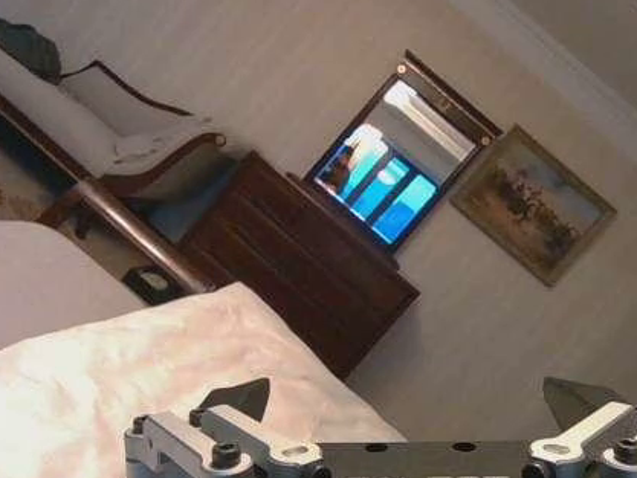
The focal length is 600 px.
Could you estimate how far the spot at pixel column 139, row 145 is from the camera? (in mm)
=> Around 3169 millimetres.
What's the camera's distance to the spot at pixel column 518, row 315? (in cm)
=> 350.1 centimetres.
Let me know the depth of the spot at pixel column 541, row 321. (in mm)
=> Maybe 3486 millimetres.
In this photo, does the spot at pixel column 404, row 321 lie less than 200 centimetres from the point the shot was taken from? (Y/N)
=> N
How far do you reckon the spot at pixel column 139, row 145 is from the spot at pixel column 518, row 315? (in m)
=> They're about 2.314 metres apart.
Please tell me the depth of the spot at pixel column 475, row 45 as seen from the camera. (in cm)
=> About 349.4 centimetres from the camera.
